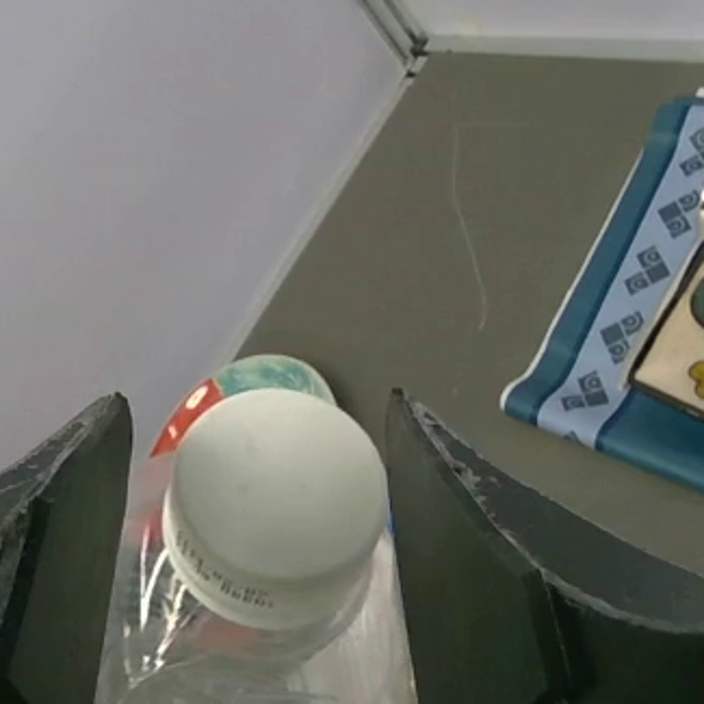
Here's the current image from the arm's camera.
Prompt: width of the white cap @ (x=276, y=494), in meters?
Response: Roughly 0.037m

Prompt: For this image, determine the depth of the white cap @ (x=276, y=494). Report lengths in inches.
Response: Roughly 5.8in

